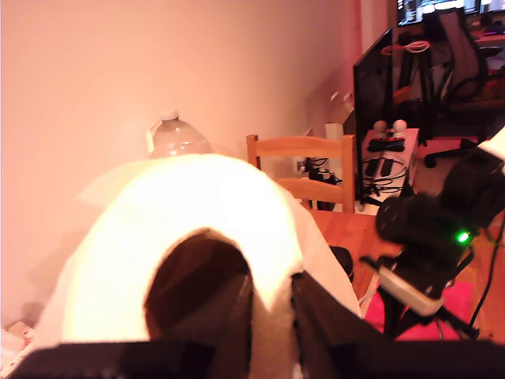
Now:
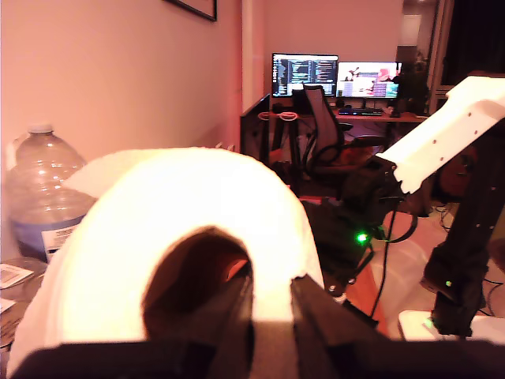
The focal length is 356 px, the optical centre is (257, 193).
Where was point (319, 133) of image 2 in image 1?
[456, 63]
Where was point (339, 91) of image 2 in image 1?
[485, 5]
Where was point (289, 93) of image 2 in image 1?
[418, 19]
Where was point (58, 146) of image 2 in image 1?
[184, 129]
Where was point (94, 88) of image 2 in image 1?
[209, 65]
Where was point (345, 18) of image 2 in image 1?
out of view
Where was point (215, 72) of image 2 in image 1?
[329, 14]
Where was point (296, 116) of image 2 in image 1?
[427, 45]
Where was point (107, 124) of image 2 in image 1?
[224, 96]
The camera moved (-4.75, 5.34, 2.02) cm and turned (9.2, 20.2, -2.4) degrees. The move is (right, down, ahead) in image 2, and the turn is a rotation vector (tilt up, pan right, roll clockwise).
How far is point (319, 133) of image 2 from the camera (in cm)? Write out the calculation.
In image 1: (456, 63)
Lens distortion: small
Without the rotation = (456, 63) rotated by (-9.2, -20.2, 2.4) degrees = (312, 141)
Shift in y = 141 − 133 = 8 px, too small to triangulate
Estimated depth ≈ 218.8 cm
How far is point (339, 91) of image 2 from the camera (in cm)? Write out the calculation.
In image 1: (485, 5)
Lens distortion: small
Without the rotation = (485, 5) rotated by (-9.2, -20.2, 2.4) degrees = (332, 98)
Shift in x = 332 − 339 = -7 px, too small to triangulate
Estimated depth ≈ 269.2 cm
